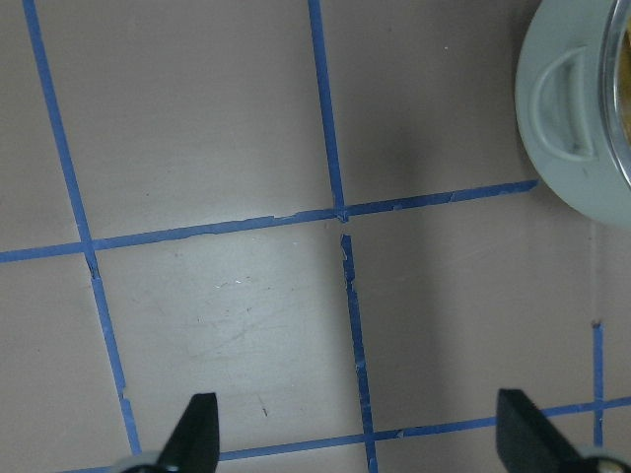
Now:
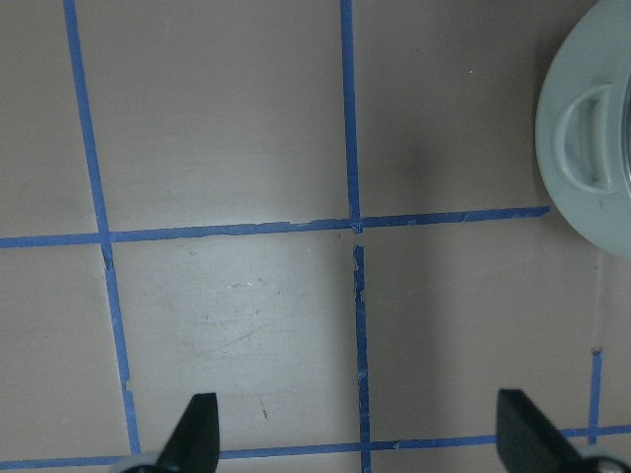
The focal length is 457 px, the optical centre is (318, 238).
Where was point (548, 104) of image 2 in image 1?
[526, 75]
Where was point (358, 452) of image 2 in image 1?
[362, 444]
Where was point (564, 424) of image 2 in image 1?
[569, 400]
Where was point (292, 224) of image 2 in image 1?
[276, 218]
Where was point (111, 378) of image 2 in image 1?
[107, 387]
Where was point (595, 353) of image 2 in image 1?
[594, 325]
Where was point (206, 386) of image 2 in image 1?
[203, 388]
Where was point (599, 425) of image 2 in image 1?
[605, 398]
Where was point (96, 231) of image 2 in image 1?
[78, 240]
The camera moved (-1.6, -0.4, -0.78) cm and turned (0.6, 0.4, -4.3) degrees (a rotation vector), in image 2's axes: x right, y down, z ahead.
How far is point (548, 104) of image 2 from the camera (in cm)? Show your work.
Match in image 1: (526, 75)
Lens distortion: small
With the camera's turn undone = (526, 75) rotated by (-0.6, -0.4, 4.3) degrees = (533, 97)
Disparity in x = 533 - 548 = -15 px
Pixels from centre = 533 - 318 = 215 px
Depth = (focal length · move right - pixels from centre · move ahead) / disparity = (457 · (-1.6) - 215 · (-0.78)) / (-15) = (-731.2 - (-167.7)) / (-15) = -563.5 / (-15) = 37.6 cm
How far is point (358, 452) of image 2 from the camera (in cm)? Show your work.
Match in image 1: (362, 444)
Lens distortion: small
With the camera's turn undone = (362, 444) rotated by (-0.6, -0.4, 4.3) degrees = (343, 452)
Disparity in x = 343 - 358 = -15 px
Pixels from centre = 343 - 318 = 25 px
Depth = (focal length · move right - pixels from centre · move ahead) / disparity = (457 · (-1.6) - 25 · (-0.78)) / (-15) = (-731.2 - (-19.5)) / (-15) = -711.7 / (-15) = 47.4 cm
